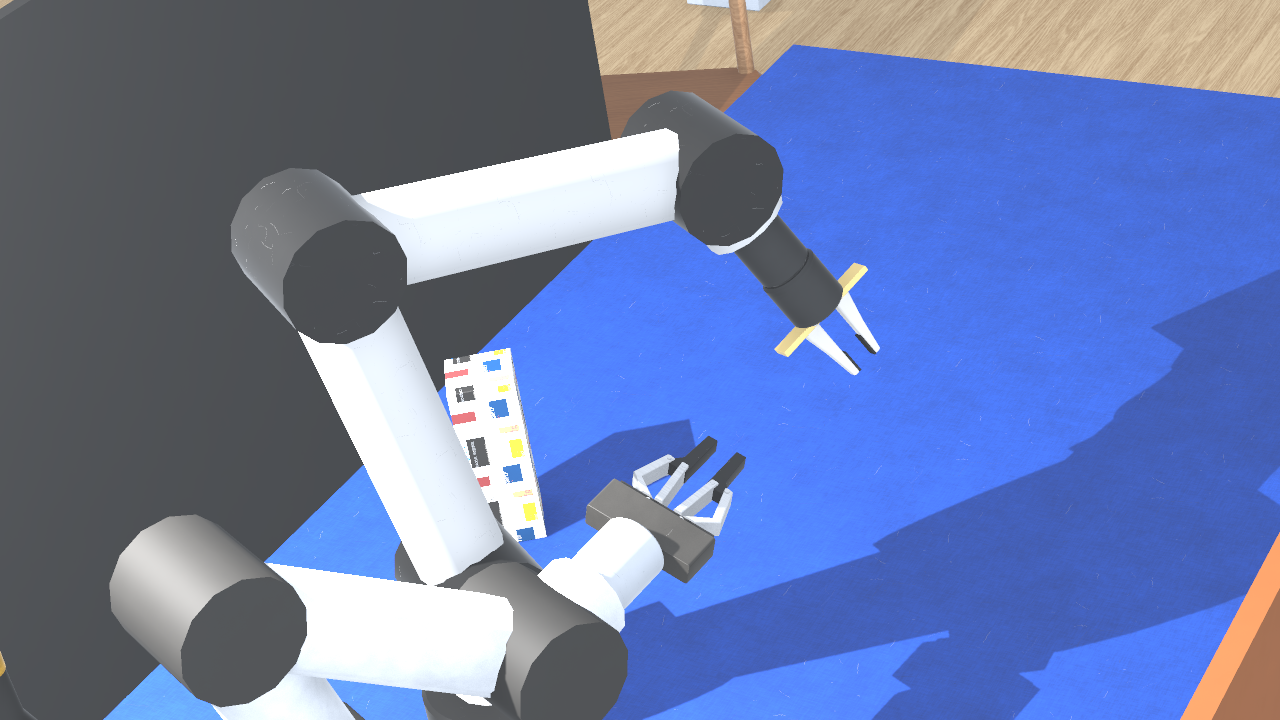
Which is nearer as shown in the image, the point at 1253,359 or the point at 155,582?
the point at 155,582

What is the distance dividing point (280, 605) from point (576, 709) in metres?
0.262

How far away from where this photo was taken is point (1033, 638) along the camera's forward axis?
2174 millimetres

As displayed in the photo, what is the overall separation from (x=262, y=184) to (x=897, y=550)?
74.9 centimetres

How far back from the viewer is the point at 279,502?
3.003m

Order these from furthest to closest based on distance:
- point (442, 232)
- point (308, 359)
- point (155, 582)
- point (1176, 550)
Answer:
point (308, 359), point (1176, 550), point (442, 232), point (155, 582)

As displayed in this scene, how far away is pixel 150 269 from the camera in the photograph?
2.724m

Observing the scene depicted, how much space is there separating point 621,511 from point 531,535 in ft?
1.398

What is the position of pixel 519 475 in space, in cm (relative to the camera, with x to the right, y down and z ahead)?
(-11.9, 11.4, 236.9)

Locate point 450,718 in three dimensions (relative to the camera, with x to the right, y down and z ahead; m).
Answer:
(-0.169, 0.320, 2.145)

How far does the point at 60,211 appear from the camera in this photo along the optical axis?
2584 mm

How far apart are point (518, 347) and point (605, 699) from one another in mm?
888

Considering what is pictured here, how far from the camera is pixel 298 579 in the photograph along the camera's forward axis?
1.791m

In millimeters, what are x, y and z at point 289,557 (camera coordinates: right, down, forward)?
(-357, 201, 2447)

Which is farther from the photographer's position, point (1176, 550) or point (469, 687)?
point (1176, 550)

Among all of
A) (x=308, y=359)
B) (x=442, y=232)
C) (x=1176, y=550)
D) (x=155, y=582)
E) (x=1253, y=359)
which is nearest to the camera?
(x=155, y=582)

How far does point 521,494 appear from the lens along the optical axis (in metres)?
2.381

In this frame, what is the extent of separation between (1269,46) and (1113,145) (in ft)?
6.766

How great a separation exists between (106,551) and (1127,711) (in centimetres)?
122.7

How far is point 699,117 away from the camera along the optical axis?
2105 millimetres

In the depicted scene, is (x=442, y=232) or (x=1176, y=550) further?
(x=1176, y=550)

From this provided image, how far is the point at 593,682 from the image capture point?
73.78 inches

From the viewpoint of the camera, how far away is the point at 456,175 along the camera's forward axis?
1.976 m
